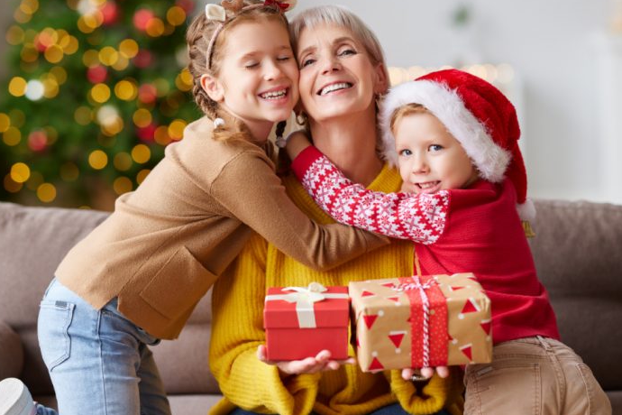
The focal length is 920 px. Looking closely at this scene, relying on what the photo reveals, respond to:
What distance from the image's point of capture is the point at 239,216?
1.94m

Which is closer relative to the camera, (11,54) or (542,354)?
(542,354)

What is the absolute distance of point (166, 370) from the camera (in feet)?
8.22

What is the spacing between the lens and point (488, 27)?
21.6 feet

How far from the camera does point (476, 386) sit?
6.09 ft

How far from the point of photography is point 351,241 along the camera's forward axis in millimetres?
1955

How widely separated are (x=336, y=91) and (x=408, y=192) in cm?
27

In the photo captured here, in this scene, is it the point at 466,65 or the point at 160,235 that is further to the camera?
the point at 466,65

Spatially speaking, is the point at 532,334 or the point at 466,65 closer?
the point at 532,334

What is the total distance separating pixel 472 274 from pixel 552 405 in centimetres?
30

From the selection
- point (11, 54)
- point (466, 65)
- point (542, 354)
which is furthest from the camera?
point (466, 65)

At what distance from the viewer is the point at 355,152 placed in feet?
6.92

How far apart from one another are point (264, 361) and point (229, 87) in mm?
621

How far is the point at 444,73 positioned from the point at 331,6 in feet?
0.99

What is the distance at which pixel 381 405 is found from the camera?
6.75 ft

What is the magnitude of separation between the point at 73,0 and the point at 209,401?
12.0ft

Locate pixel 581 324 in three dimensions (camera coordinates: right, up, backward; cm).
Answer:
(71, -31, -244)

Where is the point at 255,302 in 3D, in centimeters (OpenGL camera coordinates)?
(-12, -21, -206)

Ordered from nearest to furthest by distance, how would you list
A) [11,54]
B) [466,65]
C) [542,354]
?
1. [542,354]
2. [11,54]
3. [466,65]

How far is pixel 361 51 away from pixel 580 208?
0.85m

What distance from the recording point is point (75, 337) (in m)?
1.95

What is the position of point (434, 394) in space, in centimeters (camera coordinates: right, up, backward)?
(26, -40, -198)

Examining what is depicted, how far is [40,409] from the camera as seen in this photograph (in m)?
2.16
